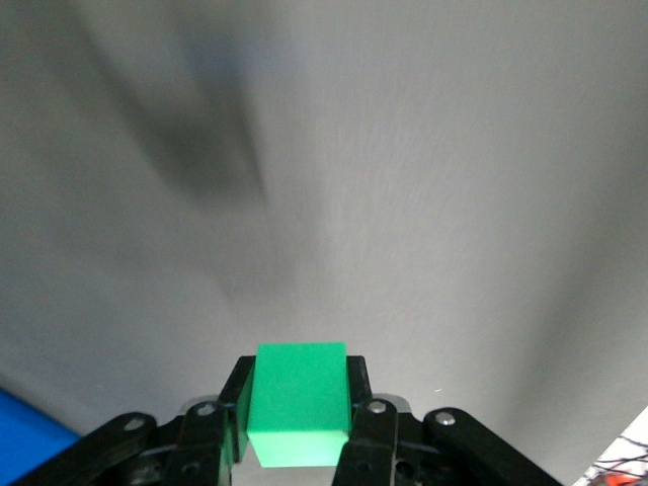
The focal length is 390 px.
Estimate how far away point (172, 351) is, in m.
0.28
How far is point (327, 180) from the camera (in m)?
0.20
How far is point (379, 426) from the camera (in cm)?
10.8
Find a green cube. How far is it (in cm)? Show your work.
Position in the image: (299, 404)
Endpoints: (296, 344), (300, 466)
Apparent size = √((300 − 296)² + (466 − 344)²) = 122 px
True size ≈ 4.3 cm
Depth = focal length × true size ÷ apparent size = 390 × 4.3 ÷ 122 = 13.7 cm
